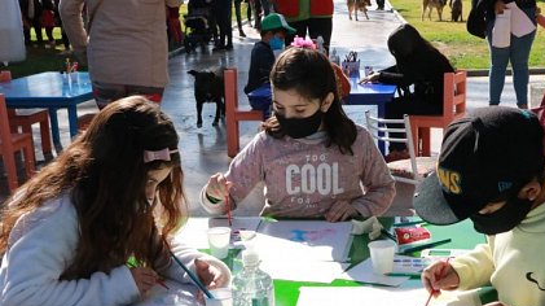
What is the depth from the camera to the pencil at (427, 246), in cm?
258.4
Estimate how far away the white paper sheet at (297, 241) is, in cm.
271.1
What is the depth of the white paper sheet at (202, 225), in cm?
289.5
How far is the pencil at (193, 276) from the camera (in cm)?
224.9
